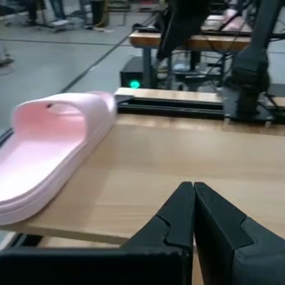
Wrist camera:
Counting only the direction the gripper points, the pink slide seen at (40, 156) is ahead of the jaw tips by 17.0 centimetres.
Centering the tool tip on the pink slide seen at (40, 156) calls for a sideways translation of 15.4 centimetres left.
